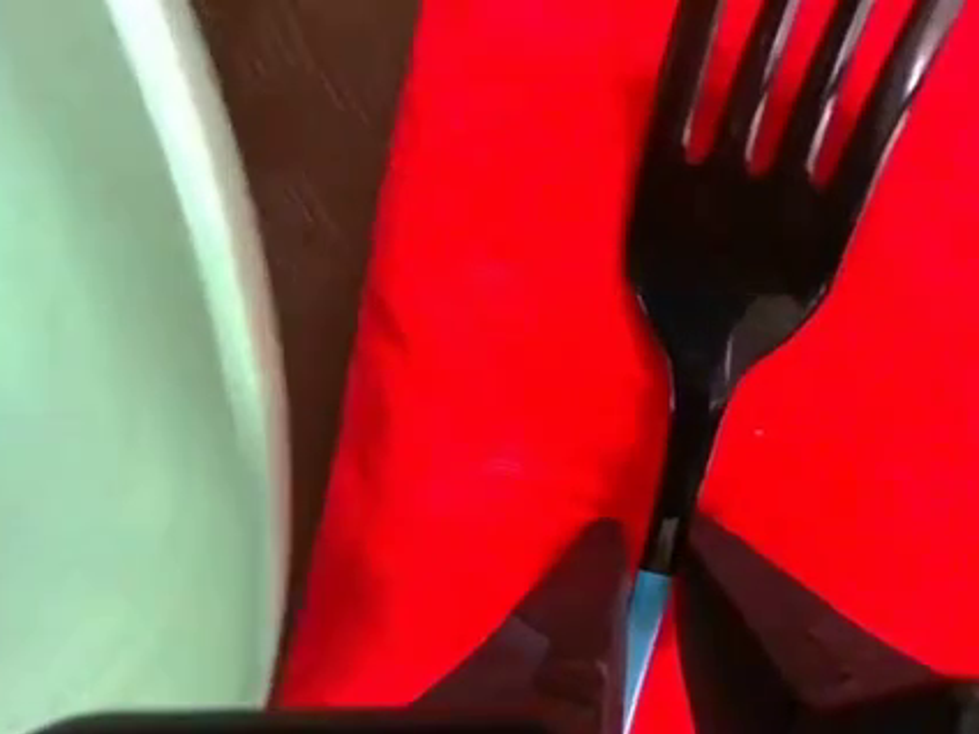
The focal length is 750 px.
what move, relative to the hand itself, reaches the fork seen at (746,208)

1 cm right, 5 cm up and 1 cm back.

